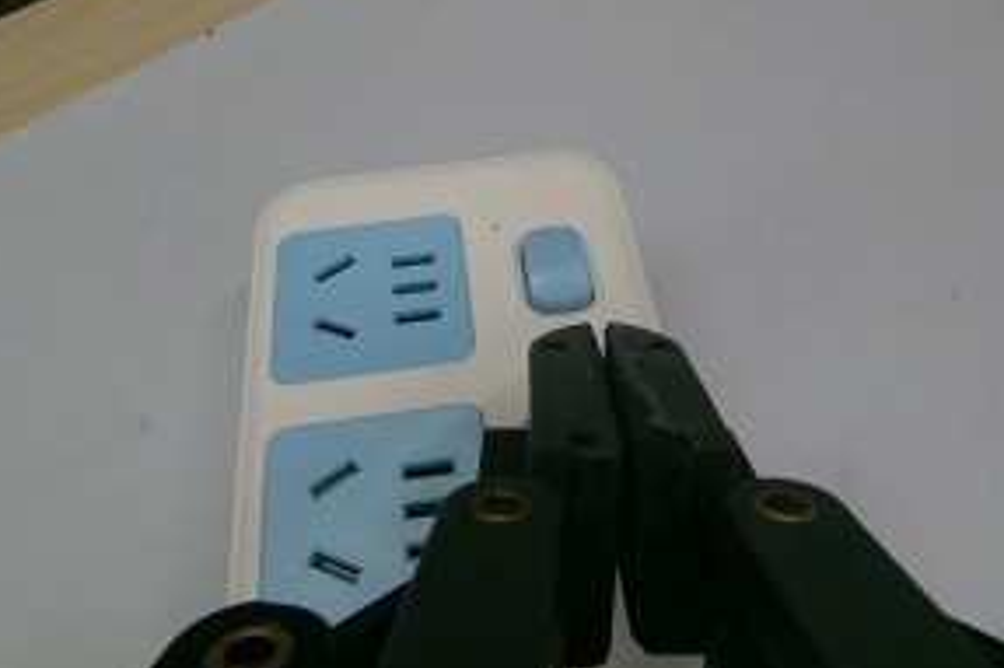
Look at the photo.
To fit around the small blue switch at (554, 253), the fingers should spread 1.0 centimeters.
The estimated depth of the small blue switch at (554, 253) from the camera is 13.6 centimeters.
